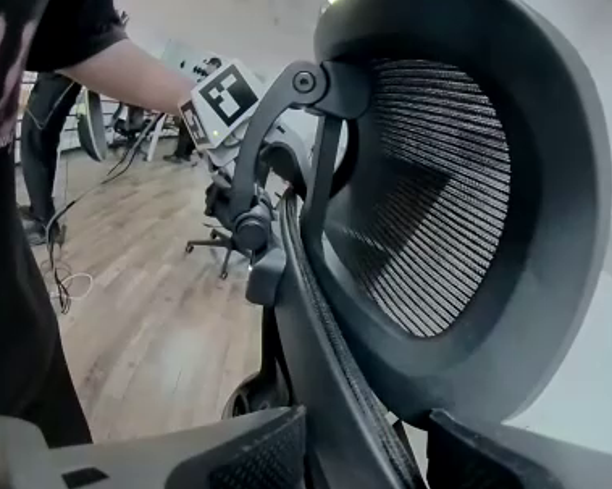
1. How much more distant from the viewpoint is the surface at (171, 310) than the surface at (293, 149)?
Around 1.05 m
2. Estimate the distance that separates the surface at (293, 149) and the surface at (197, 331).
Around 1.33 m
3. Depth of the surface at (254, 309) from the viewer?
Around 1.72 m
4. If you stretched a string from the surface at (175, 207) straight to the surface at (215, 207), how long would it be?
Around 1.13 m
